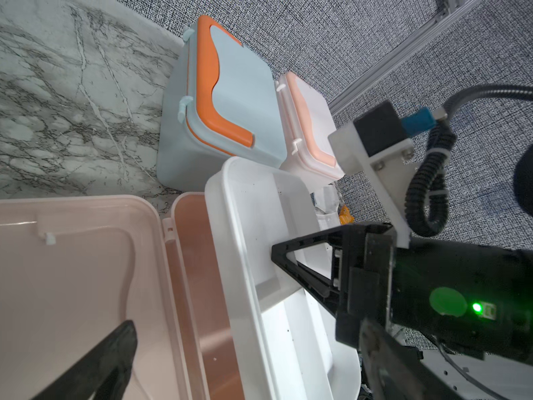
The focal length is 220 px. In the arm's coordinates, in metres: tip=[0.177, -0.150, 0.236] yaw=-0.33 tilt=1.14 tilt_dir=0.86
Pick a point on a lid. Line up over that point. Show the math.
Lid: at (308, 114)
Spot straight below the gripper: (113, 339)
Gap right in the image ≈ 0.212 m
Gap up in the image ≈ 0.353 m
Image right, in the arm's axes = (cos(yaw), sin(yaw)) = (cos(-0.33), sin(-0.33)) = (0.946, -0.324)
Image up, in the arm's axes = (-sin(yaw), cos(yaw)) = (0.324, 0.946)
Move = gap right · image right + gap up · image up = 0.212 · (0.946, -0.324) + 0.353 · (0.324, 0.946) = (0.315, 0.265) m
New position = tip + move = (0.177, -0.150) + (0.315, 0.265) = (0.492, 0.115) m
Distance to move = √(0.315² + 0.265²) = 0.412 m
Lined up already (within 0.02 m)? 0.412 ≥ 0.02, so no
